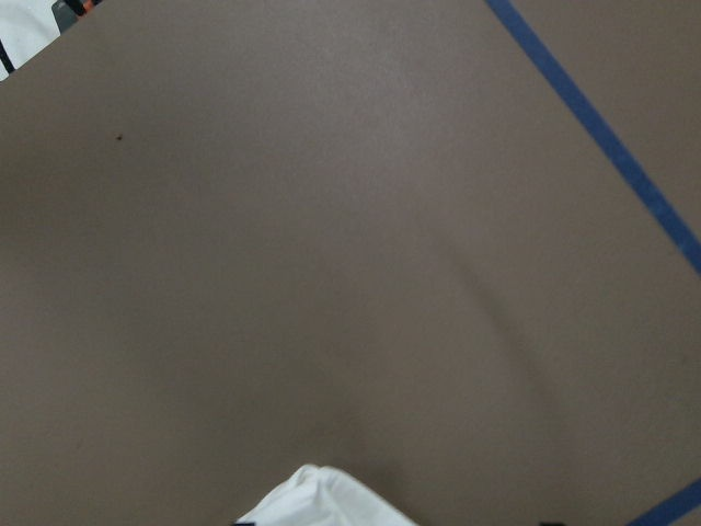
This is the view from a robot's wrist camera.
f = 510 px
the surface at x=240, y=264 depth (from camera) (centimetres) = 27.9
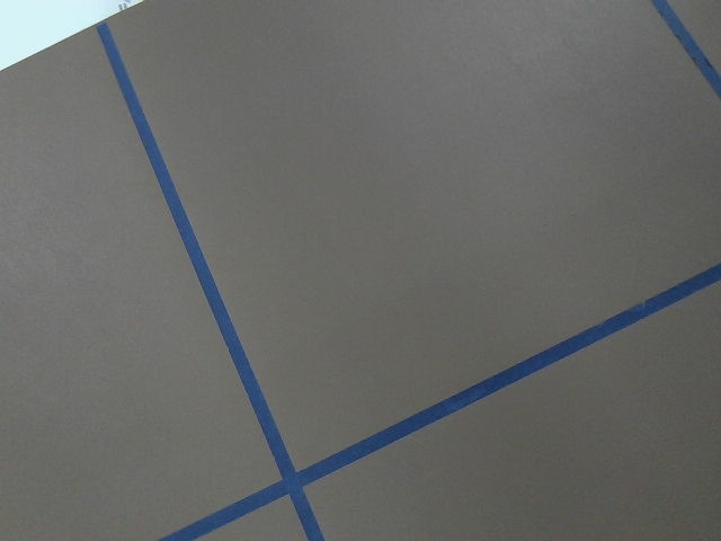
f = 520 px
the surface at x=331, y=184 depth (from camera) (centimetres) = 39.1
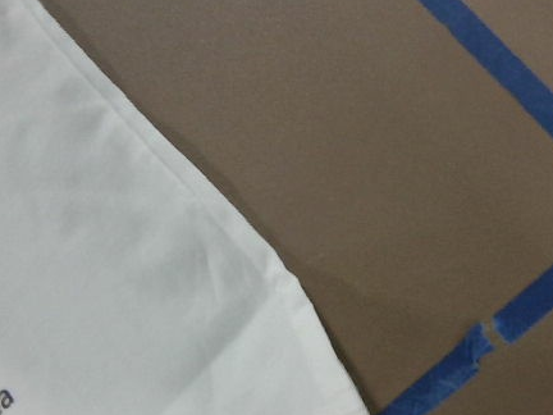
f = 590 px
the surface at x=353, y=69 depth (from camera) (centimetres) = 20.0
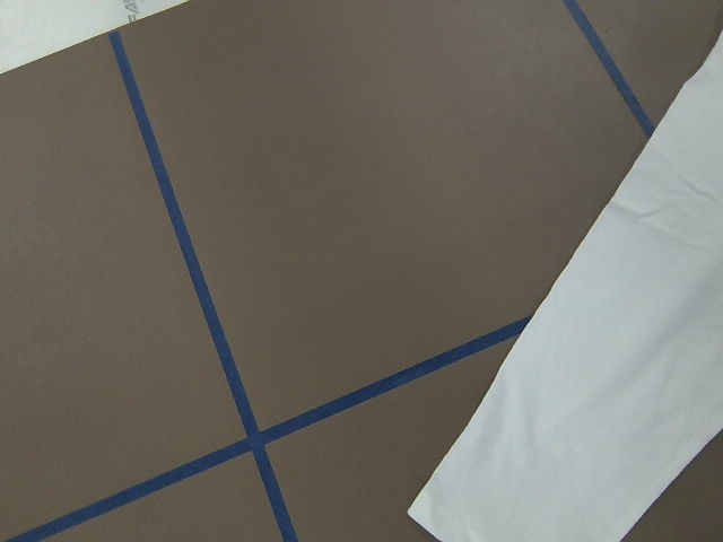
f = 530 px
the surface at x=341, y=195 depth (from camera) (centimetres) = 44.5
